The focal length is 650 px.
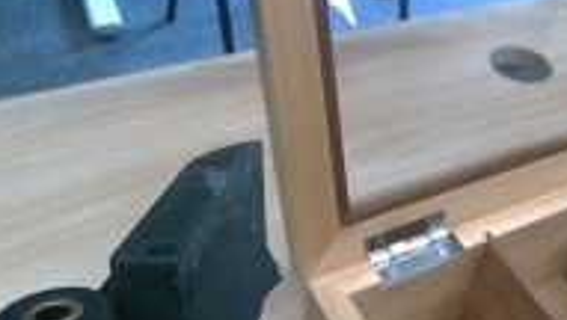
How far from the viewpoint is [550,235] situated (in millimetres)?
284

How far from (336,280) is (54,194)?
0.199 meters

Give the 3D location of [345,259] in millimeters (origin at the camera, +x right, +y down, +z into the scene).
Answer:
(25, 39, 251)

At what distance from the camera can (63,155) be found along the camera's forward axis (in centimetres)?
40.2

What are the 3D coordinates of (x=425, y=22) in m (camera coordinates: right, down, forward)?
(0.056, -0.054, 0.249)

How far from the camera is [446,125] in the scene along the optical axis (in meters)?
0.258

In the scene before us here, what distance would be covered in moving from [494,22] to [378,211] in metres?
0.096

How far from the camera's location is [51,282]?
0.336 m

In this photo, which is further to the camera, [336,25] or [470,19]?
[470,19]

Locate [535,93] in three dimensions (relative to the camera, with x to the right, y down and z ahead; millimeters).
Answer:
(114, -30, 277)

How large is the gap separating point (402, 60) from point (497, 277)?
10.0 centimetres

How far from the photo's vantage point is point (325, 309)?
0.238 metres

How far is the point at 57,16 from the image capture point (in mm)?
1586

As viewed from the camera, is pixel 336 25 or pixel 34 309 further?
pixel 336 25

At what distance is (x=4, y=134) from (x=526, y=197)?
308 millimetres

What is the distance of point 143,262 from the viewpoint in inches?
2.85

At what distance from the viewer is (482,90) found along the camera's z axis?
0.265 m

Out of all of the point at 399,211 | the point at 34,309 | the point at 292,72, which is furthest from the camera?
the point at 399,211

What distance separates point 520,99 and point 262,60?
0.412 ft

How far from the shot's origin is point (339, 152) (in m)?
0.236

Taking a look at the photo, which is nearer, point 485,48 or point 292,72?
point 292,72

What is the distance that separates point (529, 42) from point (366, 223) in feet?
0.363

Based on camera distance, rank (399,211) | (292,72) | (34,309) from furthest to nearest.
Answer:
(399,211) → (292,72) → (34,309)
